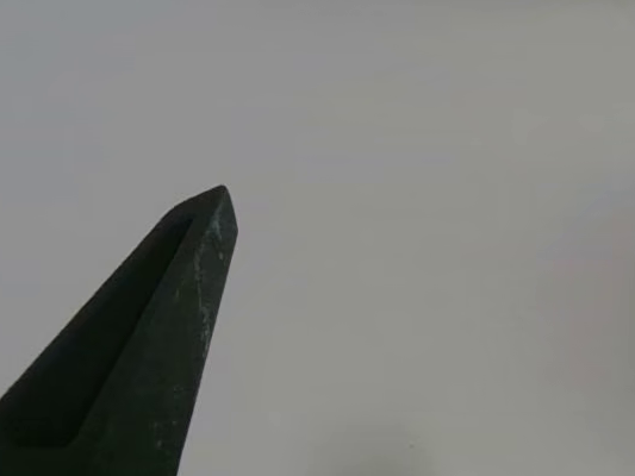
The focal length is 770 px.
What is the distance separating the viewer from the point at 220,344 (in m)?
0.273

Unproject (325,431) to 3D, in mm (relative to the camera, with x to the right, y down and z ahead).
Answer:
(4, 62, 248)

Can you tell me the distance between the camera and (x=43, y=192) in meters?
0.325

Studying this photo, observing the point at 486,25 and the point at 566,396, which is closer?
the point at 566,396

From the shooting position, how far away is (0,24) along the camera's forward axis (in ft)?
1.308

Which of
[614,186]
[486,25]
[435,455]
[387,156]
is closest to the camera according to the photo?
[435,455]

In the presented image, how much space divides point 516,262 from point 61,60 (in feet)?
0.760

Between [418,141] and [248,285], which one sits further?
[418,141]

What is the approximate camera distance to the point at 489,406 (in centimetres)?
24.7

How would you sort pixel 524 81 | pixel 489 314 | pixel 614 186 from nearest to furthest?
pixel 489 314, pixel 614 186, pixel 524 81

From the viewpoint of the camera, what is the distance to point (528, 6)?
37.7 cm

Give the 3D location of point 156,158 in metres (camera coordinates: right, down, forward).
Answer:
(-0.064, -0.033, 0.332)

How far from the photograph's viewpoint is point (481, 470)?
0.233 m

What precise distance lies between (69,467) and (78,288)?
0.225 meters

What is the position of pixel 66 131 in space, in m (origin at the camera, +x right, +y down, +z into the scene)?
(-0.103, -0.045, 0.347)

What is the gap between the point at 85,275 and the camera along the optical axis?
29.8 centimetres

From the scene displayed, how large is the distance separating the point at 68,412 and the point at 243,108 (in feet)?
0.893

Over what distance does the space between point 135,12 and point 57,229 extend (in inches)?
5.37

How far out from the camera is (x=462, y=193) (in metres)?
0.304

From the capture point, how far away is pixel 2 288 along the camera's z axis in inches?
11.72

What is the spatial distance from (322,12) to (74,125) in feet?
0.420

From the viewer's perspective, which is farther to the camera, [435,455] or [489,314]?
[489,314]

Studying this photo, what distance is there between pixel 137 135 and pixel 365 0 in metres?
0.134
